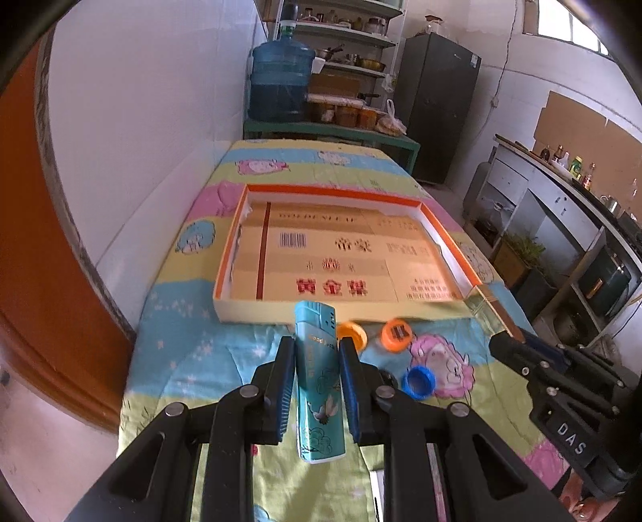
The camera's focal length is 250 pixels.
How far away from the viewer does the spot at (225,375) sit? The depth is 18.1 cm.
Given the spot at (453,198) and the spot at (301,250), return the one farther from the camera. The spot at (453,198), it's more distant.
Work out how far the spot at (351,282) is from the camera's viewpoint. Roughly 27.2 cm from the viewpoint.
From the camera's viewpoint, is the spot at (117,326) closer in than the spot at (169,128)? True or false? true
